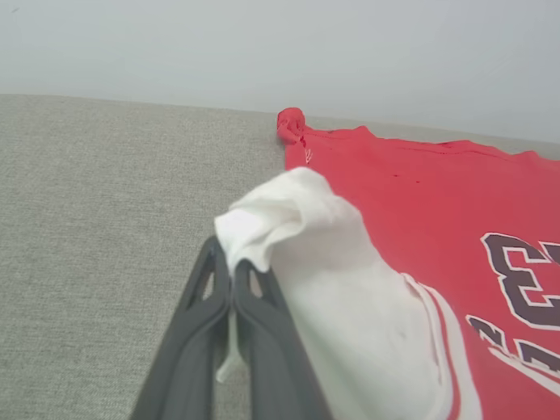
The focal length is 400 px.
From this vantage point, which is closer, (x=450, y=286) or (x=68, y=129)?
(x=450, y=286)

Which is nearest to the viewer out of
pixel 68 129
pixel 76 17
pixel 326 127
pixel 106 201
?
pixel 106 201

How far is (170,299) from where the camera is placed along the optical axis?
22.2 cm

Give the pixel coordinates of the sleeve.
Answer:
(335, 293)

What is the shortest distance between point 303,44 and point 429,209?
1.206ft

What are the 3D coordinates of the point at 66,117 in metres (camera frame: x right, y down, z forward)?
(-0.217, -0.095, 0.387)

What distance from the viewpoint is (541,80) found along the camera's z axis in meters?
0.66

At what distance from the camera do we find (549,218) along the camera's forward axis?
346 mm

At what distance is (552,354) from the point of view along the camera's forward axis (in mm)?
232

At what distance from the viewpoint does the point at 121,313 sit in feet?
0.69

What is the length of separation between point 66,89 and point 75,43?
0.08 m

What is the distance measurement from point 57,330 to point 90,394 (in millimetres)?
41

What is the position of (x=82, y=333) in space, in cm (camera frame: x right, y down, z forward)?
(-10.4, 6.5, 19.8)

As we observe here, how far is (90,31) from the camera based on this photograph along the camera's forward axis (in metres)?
0.55

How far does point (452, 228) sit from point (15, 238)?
1.021ft

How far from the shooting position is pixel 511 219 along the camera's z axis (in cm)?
33.7

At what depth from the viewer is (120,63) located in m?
0.58

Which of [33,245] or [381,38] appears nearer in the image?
[33,245]
